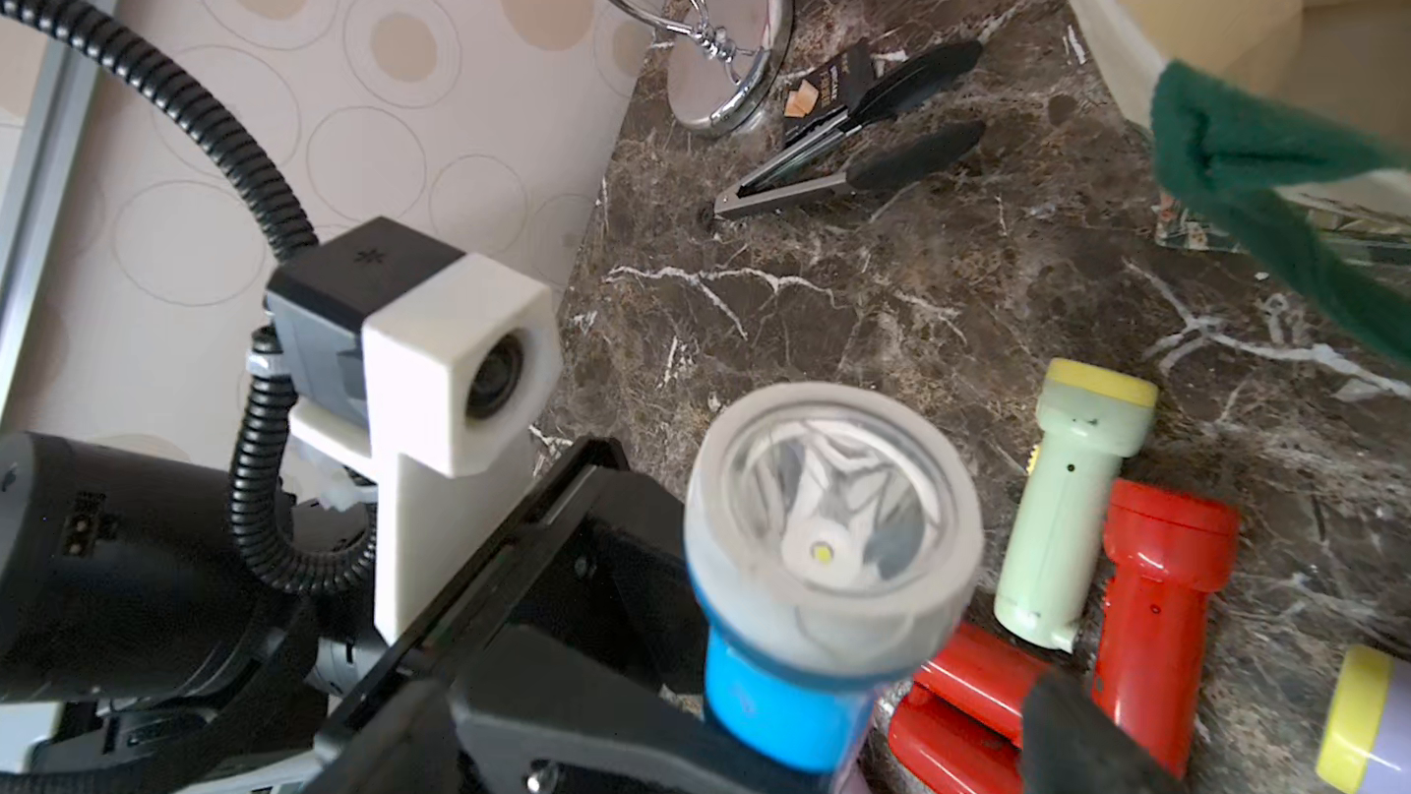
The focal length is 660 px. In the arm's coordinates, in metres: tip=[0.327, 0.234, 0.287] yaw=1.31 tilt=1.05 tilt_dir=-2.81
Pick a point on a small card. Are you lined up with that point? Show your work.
Small card: at (837, 89)
Spot straight below the gripper: (1182, 638)
Offset right in the image ≈ -0.154 m
Offset up in the image ≈ 0.334 m
Image right, in the arm's axes = (cos(yaw), sin(yaw)) = (cos(1.31), sin(1.31)) = (0.258, 0.966)
Image up, in the arm's axes = (-sin(yaw), cos(yaw)) = (-0.966, 0.258)
Move = offset right * image right + offset up * image up = -0.154 * (0.258, 0.966) + 0.334 * (-0.966, 0.258) = (-0.362, -0.063) m
New position = tip + move = (0.327, 0.234) + (-0.362, -0.063) = (-0.035, 0.171) m
Length of the move = sqrt((-0.362)^2 + (-0.063)^2) = 0.367 m
Lined up (within 0.02 m)? 0.367 >= 0.02, so no
